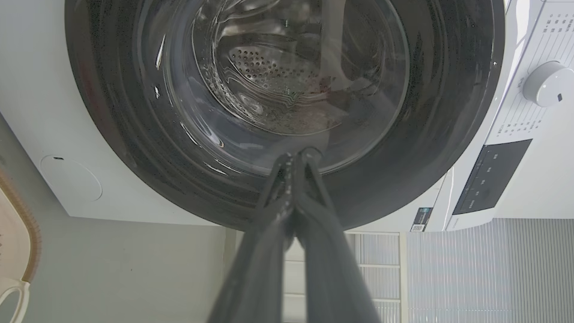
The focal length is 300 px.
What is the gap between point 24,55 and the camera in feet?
1.338

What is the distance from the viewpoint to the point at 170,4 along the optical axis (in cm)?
33.0

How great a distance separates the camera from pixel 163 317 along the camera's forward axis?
102.3 cm

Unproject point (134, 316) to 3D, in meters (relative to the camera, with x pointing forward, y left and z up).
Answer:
(0.879, 0.435, -0.443)

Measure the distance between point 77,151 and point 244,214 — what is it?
1.002 feet

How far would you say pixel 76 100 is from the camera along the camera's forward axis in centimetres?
44.0

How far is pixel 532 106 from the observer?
39.1 cm

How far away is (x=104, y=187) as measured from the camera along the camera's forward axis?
1.801ft

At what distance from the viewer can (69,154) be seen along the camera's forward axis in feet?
1.676

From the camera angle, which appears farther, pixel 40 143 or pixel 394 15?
pixel 40 143

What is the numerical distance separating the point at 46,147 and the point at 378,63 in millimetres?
554

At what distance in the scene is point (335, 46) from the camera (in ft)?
1.262

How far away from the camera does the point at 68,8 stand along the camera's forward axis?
32.6cm

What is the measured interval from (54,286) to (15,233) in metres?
0.287

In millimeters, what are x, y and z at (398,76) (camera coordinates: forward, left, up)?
(357, -140, 106)

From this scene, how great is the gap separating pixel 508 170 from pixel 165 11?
1.808 feet

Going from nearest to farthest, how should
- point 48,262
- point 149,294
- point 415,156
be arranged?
point 415,156 → point 48,262 → point 149,294

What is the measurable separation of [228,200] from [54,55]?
0.314 metres

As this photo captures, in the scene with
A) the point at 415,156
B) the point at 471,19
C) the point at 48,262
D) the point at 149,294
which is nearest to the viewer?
the point at 471,19

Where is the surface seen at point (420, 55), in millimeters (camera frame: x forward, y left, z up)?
(324, -153, 122)

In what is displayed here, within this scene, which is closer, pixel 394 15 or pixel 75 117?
pixel 394 15

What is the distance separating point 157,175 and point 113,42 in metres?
0.187

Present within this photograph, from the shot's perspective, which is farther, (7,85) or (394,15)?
(7,85)
